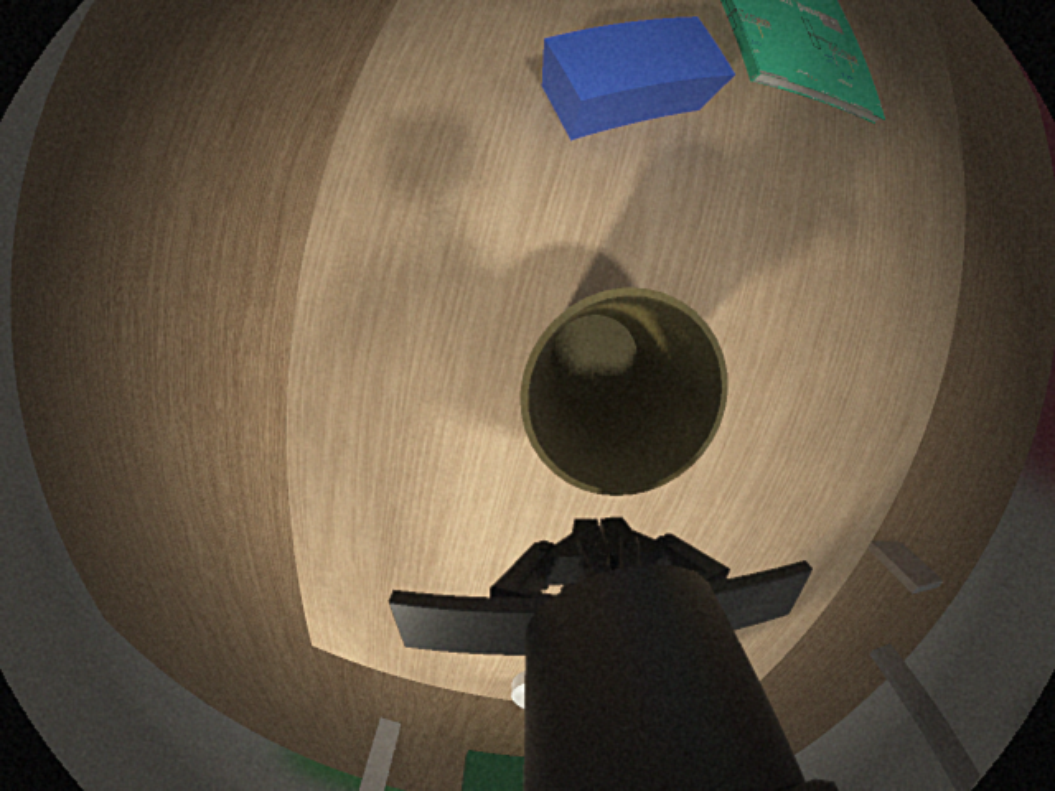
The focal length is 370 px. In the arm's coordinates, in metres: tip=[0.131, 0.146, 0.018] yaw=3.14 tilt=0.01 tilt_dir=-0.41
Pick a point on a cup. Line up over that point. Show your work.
Cup: at (623, 391)
Going straight down, the gripper lands at: (572, 434)
Error right in the image ≈ 0.031 m
Error up in the image ≈ 0.031 m
Image right, in the arm's axes = (cos(yaw), sin(yaw)) = (cos(3.14), sin(3.14)) = (-1.000, 0.002)
Image up, in the arm's axes = (-sin(yaw), cos(yaw)) = (-0.002, -1.000)
Move = error right × image right + error up × image up = 0.031 × (-1.000, 0.002) + 0.031 × (-0.002, -1.000) = (-0.031, -0.031) m
Goal = tip + move = (0.131, 0.146) + (-0.031, -0.031) = (0.100, 0.115) m
Distance to move = √((-0.031)² + (-0.031)²) = 0.044 m
Lined up already (within 0.02 m)? 0.044 ≥ 0.02, so no
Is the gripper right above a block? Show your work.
Block: at (632, 73)
Going straight down, the gripper lands at: (572, 434)
Error right in the image ≈ 0.025 m
Error up in the image ≈ 0.211 m
Image right, in the arm's axes = (cos(yaw), sin(yaw)) = (cos(3.14), sin(3.14)) = (-1.000, 0.002)
Image up, in the arm's axes = (-sin(yaw), cos(yaw)) = (-0.002, -1.000)
Move = error right × image right + error up × image up = 0.025 × (-1.000, 0.002) + 0.211 × (-0.002, -1.000) = (-0.025, -0.211) m
Goal = tip + move = (0.131, 0.146) + (-0.025, -0.211) = (0.106, -0.065) m
Distance to move = √((-0.025)² + (-0.211)²) = 0.212 m
Lined up (within 0.02 m)? 0.212 ≥ 0.02, so no
